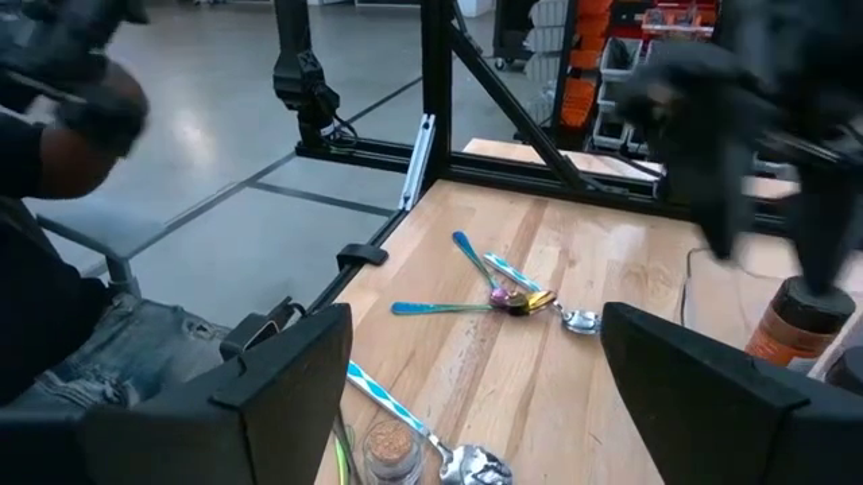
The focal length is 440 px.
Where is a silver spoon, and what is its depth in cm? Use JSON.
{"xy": [478, 465], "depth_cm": 31.3}
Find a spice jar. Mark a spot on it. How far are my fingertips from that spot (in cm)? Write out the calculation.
Where the fingertips would meet: at (476, 319), depth: about 10.9 cm
Spice jar: at (391, 445), depth: about 28.8 cm
Forward = object depth - fingertip depth = 28.8 - 10.9 = 17.9 cm
Right of the fingertips: about -3.9 cm
Down from the fingertips: about 11.4 cm
Distance = sqrt(forward^2 + right^2 + down^2) = sqrt(17.9^2 + (-3.9)^2 + 11.4^2) = 21.6 cm
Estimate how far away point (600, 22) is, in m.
2.202
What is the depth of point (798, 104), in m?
0.226
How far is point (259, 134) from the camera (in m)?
3.024
